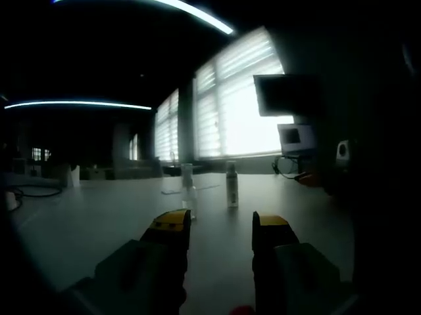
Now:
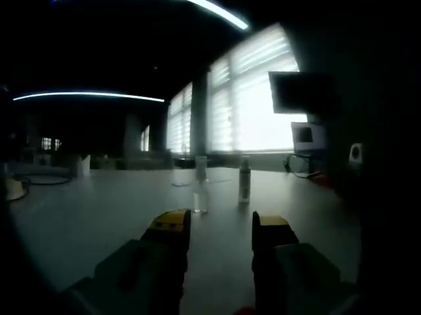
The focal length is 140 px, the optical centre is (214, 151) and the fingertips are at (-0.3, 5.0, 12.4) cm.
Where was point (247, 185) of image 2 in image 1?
[234, 190]
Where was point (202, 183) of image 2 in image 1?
[189, 190]
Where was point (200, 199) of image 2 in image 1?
[188, 206]
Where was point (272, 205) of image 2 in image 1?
[262, 207]
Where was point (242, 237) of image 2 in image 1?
[233, 241]
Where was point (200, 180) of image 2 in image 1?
[187, 187]
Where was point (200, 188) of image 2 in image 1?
[188, 195]
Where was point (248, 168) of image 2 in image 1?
[235, 173]
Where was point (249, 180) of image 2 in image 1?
[236, 184]
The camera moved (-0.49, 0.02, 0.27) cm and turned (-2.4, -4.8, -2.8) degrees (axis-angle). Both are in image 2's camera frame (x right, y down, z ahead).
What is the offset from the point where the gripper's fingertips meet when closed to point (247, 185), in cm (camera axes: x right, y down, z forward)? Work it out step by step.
Match in image 1: (234, 190)
Lens distortion: small
Without the rotation = (234, 190) rotated by (2.4, 4.8, 2.8) degrees = (244, 185)
Disparity in x = 244 - 247 = -3 px, too small to triangulate
Depth by eye ≈ 33.6 cm
Right of the camera ≈ 8.0 cm
Down from the camera ≈ 8.5 cm
From the fingertips = (right, down, depth) - fingertips = (8.0, 8.5, 33.6) - (-0.3, 5.0, 12.4) = (8.3, 3.5, 21.2) cm
Would the fingertips close on that exact spot? no
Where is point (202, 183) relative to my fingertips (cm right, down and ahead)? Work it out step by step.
Match in image 1: (189, 190)
Lens distortion: small
Without the rotation = (189, 190) rotated by (2.4, 4.8, 2.8) degrees = (199, 182)
Disparity in x = 199 - 202 = -3 px, too small to triangulate
Depth by eye ≈ 28.2 cm
Right of the camera ≈ -2.6 cm
Down from the camera ≈ 6.5 cm
From the fingertips = (right, down, depth) - fingertips = (-2.6, 6.5, 28.2) - (-0.3, 5.0, 12.4) = (-2.3, 1.5, 15.8) cm
Would the fingertips close on that exact spot? no
